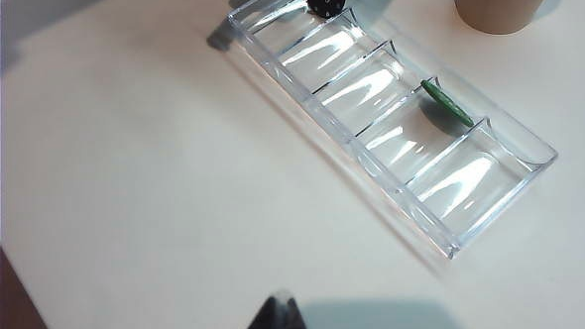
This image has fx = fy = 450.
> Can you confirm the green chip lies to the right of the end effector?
Yes.
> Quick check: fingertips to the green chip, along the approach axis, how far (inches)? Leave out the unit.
6.8
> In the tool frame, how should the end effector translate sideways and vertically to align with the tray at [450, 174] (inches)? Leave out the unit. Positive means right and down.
[3.1, 3.2]
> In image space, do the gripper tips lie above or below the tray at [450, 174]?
Below.
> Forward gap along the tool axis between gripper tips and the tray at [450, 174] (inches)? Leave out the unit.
5.8
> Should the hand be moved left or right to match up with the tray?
right
